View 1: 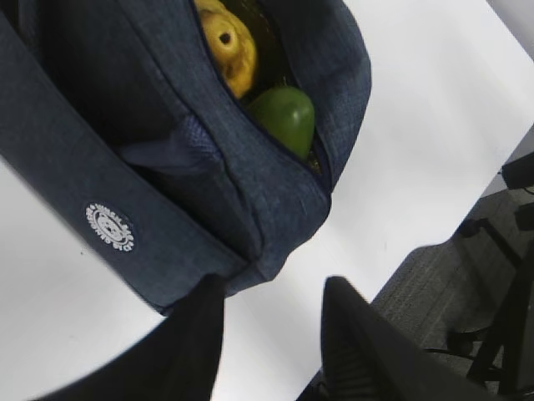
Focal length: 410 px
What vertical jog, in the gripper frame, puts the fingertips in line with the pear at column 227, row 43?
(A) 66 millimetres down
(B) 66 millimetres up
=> (B) 66 millimetres up
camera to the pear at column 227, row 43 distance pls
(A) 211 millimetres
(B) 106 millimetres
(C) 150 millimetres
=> (A) 211 millimetres
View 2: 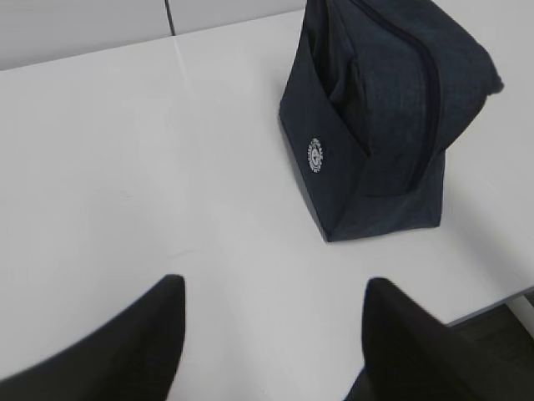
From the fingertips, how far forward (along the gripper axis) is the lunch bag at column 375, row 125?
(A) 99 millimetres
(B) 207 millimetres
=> (B) 207 millimetres
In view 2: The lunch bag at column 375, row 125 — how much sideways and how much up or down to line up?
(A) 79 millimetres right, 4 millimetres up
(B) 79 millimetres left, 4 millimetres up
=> (A) 79 millimetres right, 4 millimetres up
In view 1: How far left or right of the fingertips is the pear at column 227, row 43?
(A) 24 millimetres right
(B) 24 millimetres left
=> (B) 24 millimetres left
